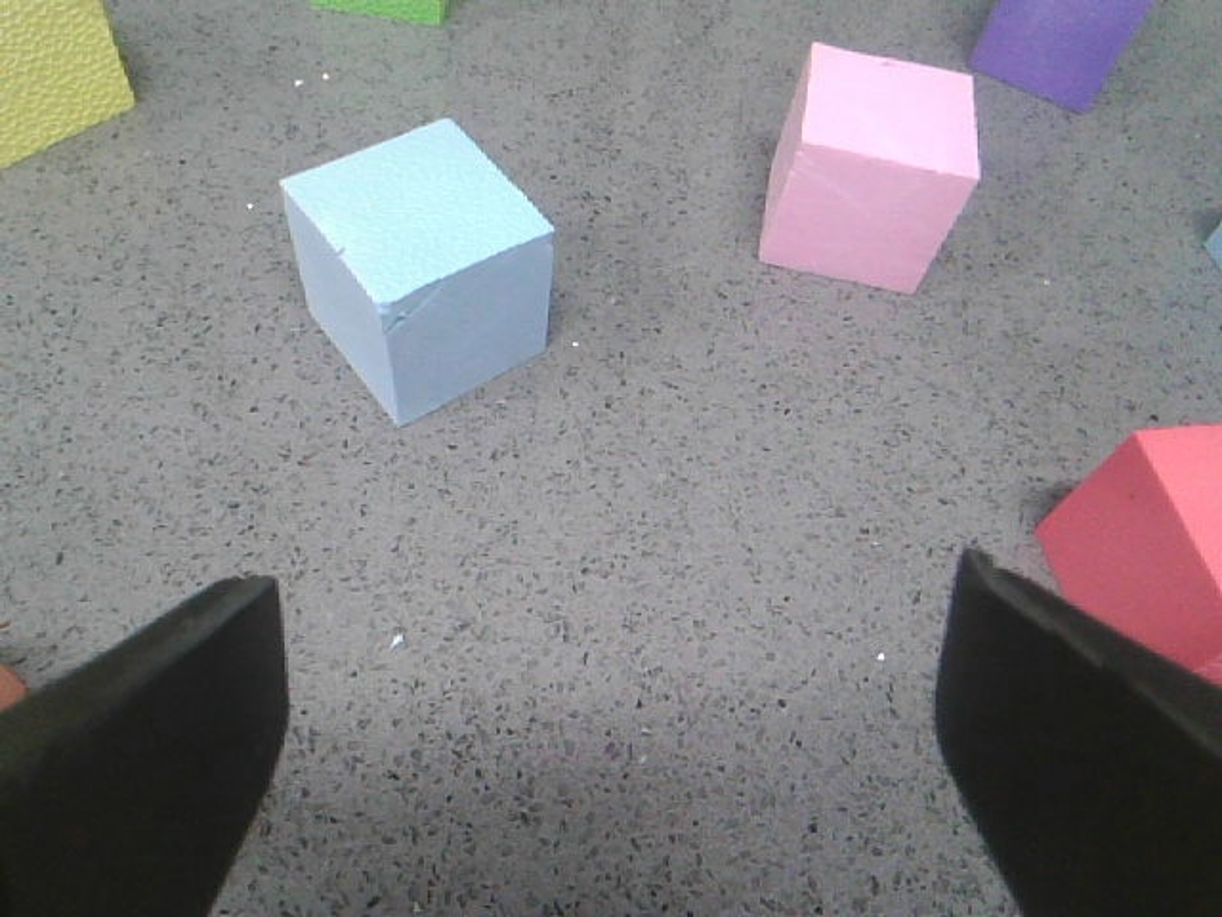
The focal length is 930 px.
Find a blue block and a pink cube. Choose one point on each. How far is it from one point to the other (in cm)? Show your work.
Blue block: pixel (422, 249), depth: about 27.1 cm
Pink cube: pixel (875, 167), depth: about 32.4 cm
Offset across the image: about 15.0 cm
Depth offset = 32.4 - 27.1 = 5.3 cm
Total distance = sqrt(offset across the image^2 + depth offset^2) = sqrt(15.0^2 + 5.3^2) = 15.9 cm
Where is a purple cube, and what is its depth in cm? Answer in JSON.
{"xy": [1054, 48], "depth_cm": 43.5}
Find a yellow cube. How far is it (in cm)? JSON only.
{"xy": [65, 85], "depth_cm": 35.0}
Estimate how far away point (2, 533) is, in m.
0.271
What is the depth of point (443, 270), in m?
0.268
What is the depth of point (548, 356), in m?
0.331
